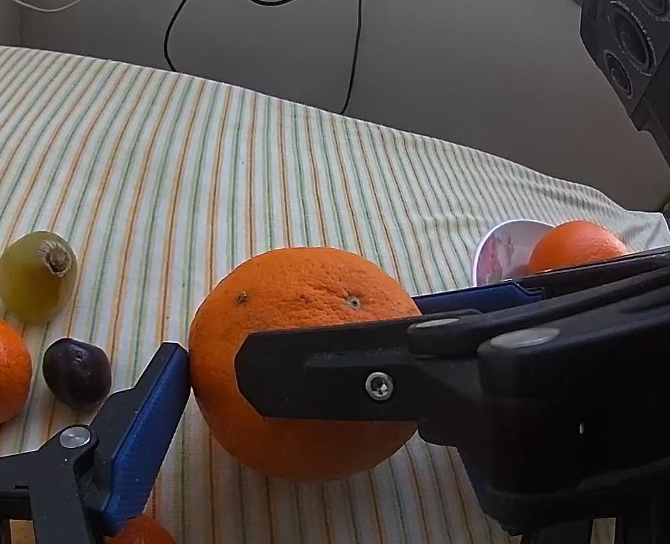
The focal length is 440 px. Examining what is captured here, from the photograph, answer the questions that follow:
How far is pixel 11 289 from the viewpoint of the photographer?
12.4 cm

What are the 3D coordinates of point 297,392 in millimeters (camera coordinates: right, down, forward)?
(-7, 24, 85)

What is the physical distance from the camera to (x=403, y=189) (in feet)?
0.904

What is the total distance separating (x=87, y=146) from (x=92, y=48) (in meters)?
0.319

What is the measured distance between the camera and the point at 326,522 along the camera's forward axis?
13.2 cm

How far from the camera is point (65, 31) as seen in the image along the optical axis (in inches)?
14.96

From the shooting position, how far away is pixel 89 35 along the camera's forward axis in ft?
1.281

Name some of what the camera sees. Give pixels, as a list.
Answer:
- big orange (299,318)

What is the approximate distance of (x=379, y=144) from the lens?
302 millimetres

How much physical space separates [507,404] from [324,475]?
74 mm

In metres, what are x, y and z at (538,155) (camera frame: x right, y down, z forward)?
(0.327, -0.180, 0.628)

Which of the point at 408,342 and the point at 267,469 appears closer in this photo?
the point at 408,342

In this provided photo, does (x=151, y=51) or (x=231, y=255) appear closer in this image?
(x=231, y=255)

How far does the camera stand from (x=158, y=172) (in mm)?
207

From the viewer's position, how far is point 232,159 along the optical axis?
230mm

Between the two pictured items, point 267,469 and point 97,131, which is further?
point 97,131

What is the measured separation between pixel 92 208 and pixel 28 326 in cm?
6.8

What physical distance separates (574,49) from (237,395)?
2.033ft
